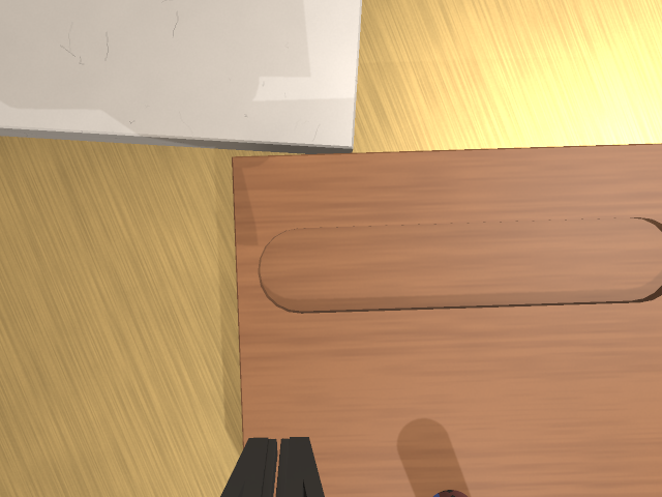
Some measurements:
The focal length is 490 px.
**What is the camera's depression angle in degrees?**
88

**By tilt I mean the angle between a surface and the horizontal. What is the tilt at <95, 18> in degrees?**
0

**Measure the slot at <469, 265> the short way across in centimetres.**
2.9

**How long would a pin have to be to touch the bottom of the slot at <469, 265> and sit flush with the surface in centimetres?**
0.5

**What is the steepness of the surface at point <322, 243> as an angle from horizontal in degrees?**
0

